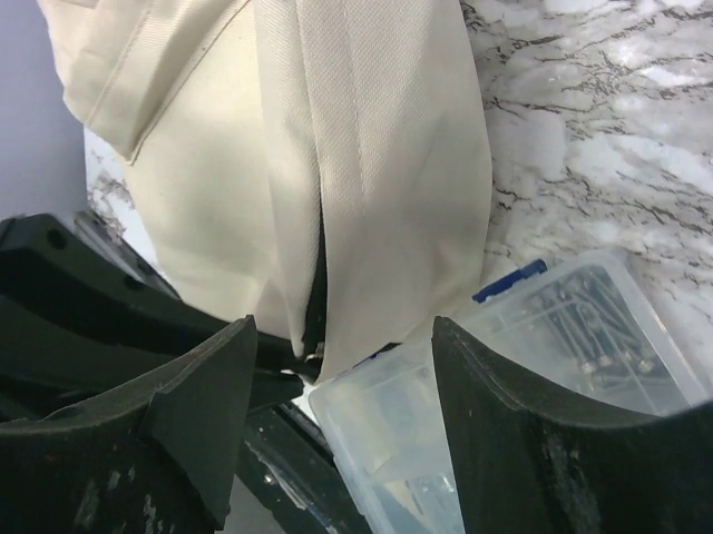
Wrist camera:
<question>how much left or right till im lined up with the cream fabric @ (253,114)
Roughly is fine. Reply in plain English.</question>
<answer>Measured sideways from the fingers, the position of the cream fabric is 5 cm left.</answer>
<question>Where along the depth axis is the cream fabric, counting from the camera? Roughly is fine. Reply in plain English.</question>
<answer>The distance between the camera and the cream fabric comes out to 21 cm.</answer>
